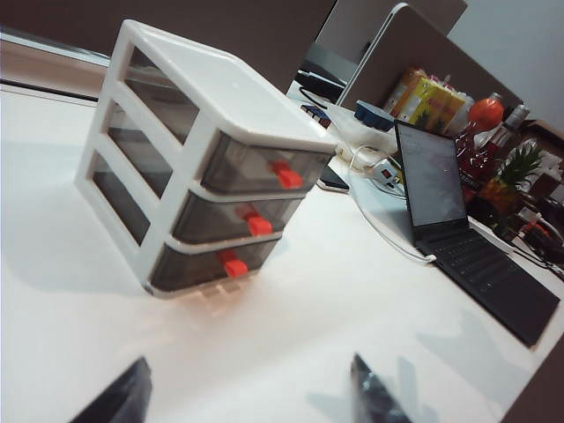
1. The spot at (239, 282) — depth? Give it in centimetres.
38.2 cm
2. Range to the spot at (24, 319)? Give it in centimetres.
25.2 cm
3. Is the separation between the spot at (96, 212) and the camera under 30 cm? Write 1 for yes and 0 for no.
0
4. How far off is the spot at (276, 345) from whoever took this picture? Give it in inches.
13.4 in
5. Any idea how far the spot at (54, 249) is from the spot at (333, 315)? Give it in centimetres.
26.0 cm
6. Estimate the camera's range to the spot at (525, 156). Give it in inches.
40.5 in
